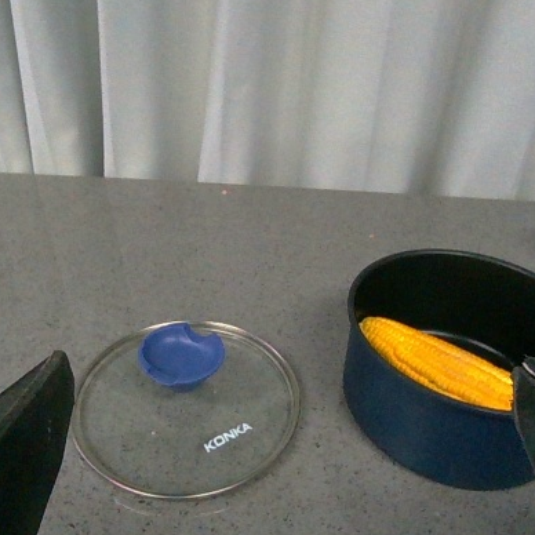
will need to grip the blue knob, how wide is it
58 mm
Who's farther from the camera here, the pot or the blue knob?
the blue knob
